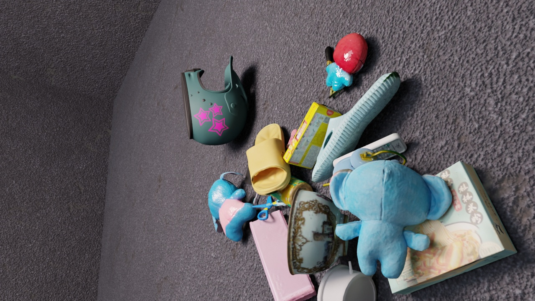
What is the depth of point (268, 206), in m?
0.97
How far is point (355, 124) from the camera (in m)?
0.73
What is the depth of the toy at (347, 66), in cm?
84.8
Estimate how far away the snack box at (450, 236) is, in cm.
60.6
